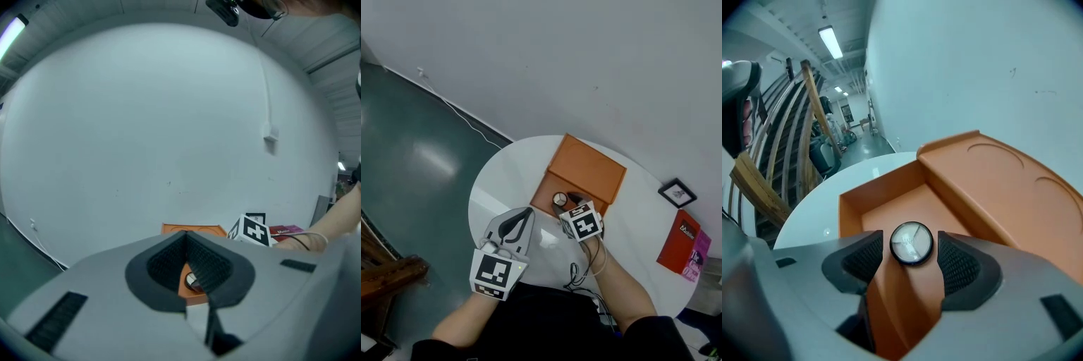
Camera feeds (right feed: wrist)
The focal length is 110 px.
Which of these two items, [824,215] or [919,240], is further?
[824,215]

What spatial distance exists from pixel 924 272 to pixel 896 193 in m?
0.12

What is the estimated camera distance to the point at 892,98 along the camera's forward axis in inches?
38.15

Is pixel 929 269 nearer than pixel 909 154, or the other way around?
pixel 929 269

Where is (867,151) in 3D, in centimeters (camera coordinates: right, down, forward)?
(-81.8, -68.1, 239.6)

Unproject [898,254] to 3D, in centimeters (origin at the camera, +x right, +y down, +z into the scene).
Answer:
(-0.5, 7.8, 10.0)

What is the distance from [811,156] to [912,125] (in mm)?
1684

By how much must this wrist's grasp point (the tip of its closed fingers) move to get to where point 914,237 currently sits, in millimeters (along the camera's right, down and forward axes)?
(13, 10, 3)

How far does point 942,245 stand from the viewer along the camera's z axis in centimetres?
8.2

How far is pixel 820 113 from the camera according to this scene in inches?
66.99

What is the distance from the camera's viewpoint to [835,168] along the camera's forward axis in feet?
5.96

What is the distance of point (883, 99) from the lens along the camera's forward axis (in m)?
1.38

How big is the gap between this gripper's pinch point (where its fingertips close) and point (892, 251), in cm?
2.7

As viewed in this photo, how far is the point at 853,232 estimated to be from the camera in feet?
0.41

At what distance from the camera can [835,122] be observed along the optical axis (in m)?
2.42

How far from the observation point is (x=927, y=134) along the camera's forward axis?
0.59 m

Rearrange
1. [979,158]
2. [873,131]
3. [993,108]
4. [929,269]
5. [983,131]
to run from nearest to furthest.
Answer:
[929,269]
[979,158]
[993,108]
[983,131]
[873,131]

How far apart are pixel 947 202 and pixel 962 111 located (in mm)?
337

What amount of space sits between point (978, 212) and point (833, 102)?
5176mm

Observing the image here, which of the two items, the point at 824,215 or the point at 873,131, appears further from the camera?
the point at 873,131

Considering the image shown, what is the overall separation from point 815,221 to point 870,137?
3.48m

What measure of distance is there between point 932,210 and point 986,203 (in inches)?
3.24

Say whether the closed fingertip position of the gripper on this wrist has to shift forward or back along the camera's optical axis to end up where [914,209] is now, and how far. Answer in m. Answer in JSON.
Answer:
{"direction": "forward", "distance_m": 0.050}

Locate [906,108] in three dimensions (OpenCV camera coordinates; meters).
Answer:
(0.025, -0.572, 0.748)

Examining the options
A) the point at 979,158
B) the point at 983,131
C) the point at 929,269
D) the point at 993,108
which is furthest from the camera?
the point at 983,131

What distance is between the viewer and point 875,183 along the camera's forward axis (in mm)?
147

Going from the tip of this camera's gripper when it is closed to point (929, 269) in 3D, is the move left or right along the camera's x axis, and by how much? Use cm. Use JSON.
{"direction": "right", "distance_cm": 2.9}
